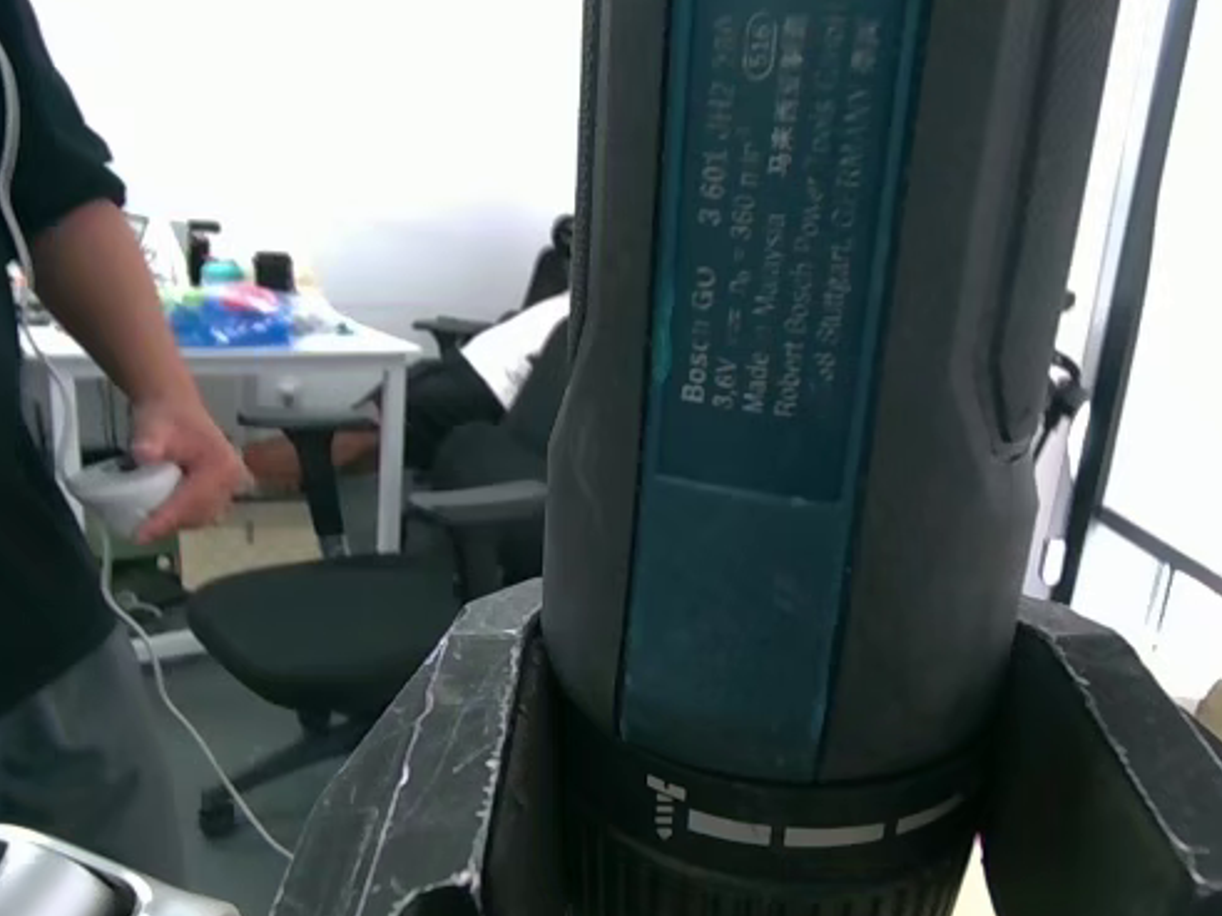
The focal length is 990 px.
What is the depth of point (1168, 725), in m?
0.07
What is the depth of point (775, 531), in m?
0.06
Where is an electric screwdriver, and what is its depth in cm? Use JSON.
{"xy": [844, 100], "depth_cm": 5.8}
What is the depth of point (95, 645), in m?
0.75
